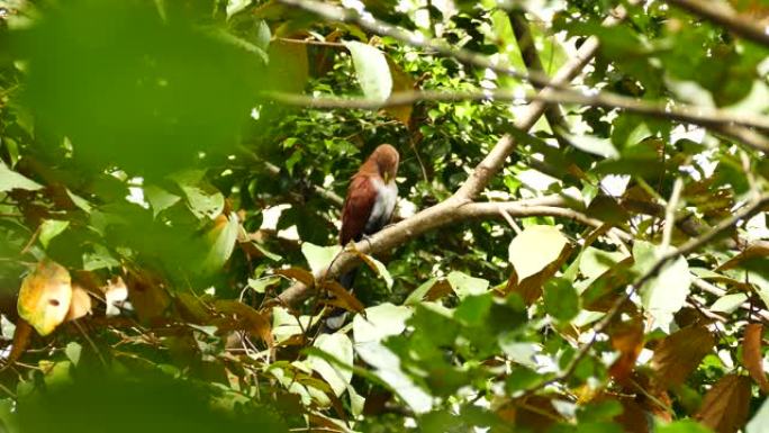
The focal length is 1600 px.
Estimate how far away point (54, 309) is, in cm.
287.0
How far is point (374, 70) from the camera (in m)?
2.81
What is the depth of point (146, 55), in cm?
199.8
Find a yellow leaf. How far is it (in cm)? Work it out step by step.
Position in the image: (45, 297)
Endpoints: (38, 333), (52, 261)
Apparent span = √((52 − 38)² + (333 − 261)²) = 73 px
Physical span ≈ 13.1 cm
Depth = focal length × physical span / apparent span = 1600 × 13.1 / 73 = 287.1 cm
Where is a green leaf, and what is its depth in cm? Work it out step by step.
Position in the image: (667, 291)
Endpoints: (654, 319), (684, 259)
Apparent span = √((684 − 654)² + (319 − 259)²) = 67 px
Physical span ≈ 11.9 cm
Depth = focal length × physical span / apparent span = 1600 × 11.9 / 67 = 284.2 cm
